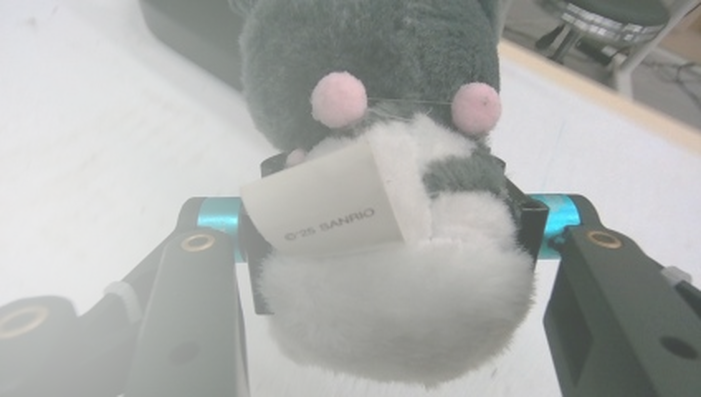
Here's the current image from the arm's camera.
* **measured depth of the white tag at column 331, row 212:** 7.4 centimetres
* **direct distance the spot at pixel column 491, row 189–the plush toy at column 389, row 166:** 2.5 centimetres
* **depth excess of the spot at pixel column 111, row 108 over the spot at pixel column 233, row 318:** 16.7 centimetres
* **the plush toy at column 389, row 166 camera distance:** 7.7 centimetres
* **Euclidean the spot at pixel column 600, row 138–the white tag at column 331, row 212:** 30.5 centimetres
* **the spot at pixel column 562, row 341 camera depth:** 7.3 centimetres
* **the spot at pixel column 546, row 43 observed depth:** 85.1 centimetres
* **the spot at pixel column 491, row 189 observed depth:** 8.2 centimetres
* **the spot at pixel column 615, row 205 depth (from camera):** 24.8 centimetres
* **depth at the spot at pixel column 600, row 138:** 29.1 centimetres
